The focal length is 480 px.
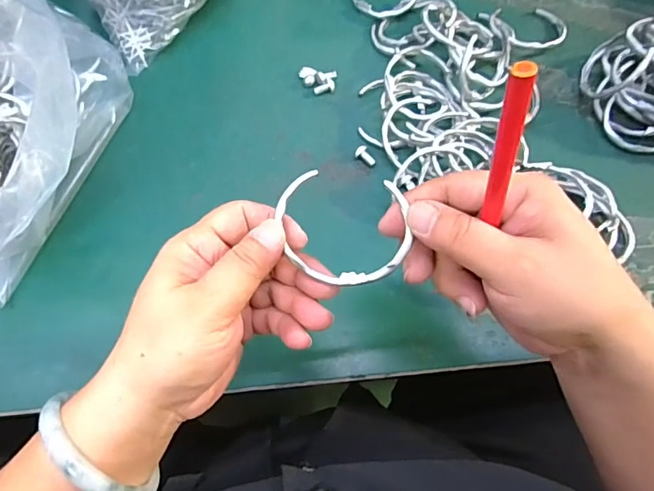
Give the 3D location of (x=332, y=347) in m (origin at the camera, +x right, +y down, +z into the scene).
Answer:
(0.003, 0.070, 0.333)

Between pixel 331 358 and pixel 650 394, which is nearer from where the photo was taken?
pixel 650 394

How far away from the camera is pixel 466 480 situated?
21.7cm

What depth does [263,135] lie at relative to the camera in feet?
1.289

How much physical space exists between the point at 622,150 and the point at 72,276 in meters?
0.434

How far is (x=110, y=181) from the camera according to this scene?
37.3cm

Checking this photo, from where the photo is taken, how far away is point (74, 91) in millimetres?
354

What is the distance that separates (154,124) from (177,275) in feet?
0.739

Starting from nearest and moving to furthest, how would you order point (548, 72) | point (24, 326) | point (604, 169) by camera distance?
point (24, 326), point (604, 169), point (548, 72)

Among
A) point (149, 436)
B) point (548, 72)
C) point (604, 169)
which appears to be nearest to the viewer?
point (149, 436)

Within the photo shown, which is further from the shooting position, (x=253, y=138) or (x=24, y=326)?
(x=253, y=138)

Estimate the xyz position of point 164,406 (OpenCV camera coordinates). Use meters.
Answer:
(-0.074, 0.073, 0.214)

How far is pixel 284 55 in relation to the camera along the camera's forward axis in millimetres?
424

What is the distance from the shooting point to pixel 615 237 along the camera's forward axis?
361 mm

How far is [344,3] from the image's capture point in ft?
1.446

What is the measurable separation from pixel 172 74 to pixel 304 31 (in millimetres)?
126

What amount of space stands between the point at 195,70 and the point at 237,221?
0.236 metres

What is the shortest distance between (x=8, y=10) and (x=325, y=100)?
0.255 metres

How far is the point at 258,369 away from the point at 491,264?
0.180m

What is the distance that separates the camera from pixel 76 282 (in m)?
0.344

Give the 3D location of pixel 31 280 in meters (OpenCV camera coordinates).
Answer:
(-0.218, 0.026, 0.339)

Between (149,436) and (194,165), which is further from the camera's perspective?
(194,165)

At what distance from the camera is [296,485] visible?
0.214 metres
